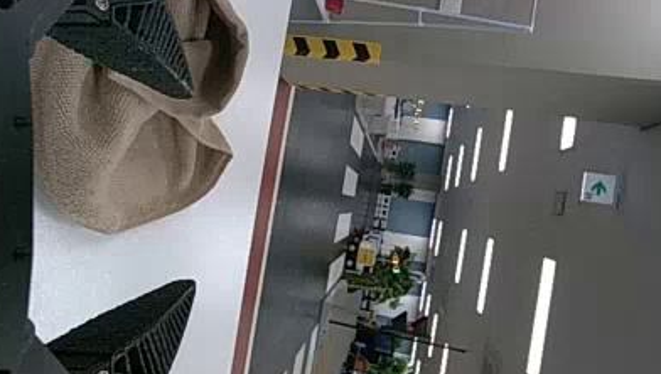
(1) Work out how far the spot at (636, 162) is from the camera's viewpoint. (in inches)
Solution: The distance from the camera to the spot at (636, 162) is 103.5 inches.
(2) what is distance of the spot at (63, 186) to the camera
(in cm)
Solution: The spot at (63, 186) lies at roughly 24.3 centimetres from the camera.
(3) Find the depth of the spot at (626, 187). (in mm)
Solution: The spot at (626, 187) lies at roughly 2710 millimetres from the camera.
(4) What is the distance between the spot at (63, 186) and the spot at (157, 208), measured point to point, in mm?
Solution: Taking depth into account, the spot at (63, 186) and the spot at (157, 208) are 119 millimetres apart.
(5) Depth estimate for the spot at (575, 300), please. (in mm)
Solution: Relative to the camera, the spot at (575, 300) sits at a depth of 3203 millimetres.
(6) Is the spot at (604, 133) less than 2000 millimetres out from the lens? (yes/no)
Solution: no
